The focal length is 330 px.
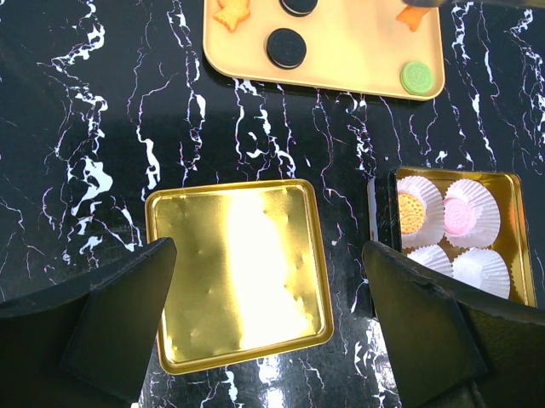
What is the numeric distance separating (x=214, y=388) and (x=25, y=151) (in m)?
0.290

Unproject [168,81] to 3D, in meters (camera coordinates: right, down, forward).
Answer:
(-0.113, -0.135, 0.352)

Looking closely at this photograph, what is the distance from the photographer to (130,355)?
4.09 inches

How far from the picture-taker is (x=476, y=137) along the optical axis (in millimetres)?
444

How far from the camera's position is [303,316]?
351 millimetres

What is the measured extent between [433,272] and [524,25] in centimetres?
58.9

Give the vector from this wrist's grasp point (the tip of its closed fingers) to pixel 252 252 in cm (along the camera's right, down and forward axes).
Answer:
(-2.0, 2.9, 19.8)

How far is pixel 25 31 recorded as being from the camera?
0.324m

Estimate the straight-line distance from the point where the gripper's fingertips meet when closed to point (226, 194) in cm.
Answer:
20.7

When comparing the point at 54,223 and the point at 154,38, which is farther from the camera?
the point at 154,38

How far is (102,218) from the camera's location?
31.8cm

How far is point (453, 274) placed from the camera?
37.0 centimetres

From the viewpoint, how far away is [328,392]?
0.348 meters

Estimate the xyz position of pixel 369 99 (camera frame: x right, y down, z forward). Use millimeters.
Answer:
(118, -133, 410)

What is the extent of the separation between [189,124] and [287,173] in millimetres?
118

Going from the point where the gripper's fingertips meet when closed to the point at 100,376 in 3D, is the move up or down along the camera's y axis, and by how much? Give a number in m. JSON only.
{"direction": "down", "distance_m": 0.025}

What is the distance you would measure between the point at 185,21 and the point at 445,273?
40.5 centimetres

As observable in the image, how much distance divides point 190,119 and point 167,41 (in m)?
0.092

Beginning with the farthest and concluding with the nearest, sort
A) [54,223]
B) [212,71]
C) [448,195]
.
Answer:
[448,195]
[212,71]
[54,223]

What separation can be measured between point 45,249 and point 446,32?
0.555 metres

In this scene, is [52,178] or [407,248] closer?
[52,178]

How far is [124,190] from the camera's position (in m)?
0.327

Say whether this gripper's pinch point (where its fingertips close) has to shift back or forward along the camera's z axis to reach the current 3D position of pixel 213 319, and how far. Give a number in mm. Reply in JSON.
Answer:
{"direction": "forward", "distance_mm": 180}

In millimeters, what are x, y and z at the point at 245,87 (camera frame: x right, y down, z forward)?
(-32, -136, 373)

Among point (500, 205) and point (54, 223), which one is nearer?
point (54, 223)

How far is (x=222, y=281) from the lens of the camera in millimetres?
336

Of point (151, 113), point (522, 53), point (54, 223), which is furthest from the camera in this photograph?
point (522, 53)
